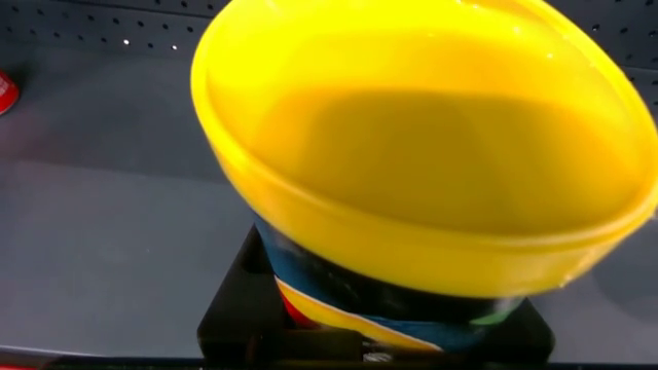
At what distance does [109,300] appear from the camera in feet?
0.716

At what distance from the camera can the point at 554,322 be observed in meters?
0.238

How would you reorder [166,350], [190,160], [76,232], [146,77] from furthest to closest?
[146,77]
[190,160]
[76,232]
[166,350]

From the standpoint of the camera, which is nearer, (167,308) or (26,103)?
(167,308)

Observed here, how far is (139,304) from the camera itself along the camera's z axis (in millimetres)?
219

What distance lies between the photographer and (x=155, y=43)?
13.86 inches

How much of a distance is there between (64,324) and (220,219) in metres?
0.113

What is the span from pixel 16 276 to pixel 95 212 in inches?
2.32

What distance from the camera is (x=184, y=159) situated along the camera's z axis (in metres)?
0.292

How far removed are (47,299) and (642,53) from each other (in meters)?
0.521

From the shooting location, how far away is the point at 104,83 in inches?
13.30

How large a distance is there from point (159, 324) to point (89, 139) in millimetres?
185

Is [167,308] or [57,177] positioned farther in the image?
[57,177]

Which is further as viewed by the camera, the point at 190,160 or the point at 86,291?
the point at 190,160

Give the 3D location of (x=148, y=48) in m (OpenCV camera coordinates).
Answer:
(-0.192, -0.146, 0.358)

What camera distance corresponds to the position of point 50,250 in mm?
235

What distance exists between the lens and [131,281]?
227 mm

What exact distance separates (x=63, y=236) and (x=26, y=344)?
0.072 metres

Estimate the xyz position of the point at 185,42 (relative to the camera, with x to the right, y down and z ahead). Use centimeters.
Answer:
(-14.8, -14.9, 34.9)

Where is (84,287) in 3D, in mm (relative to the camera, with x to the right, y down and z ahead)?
(-161, 67, 222)

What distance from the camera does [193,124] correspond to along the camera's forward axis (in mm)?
317

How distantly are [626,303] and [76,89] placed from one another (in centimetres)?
51.0

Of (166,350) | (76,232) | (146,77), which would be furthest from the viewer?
(146,77)
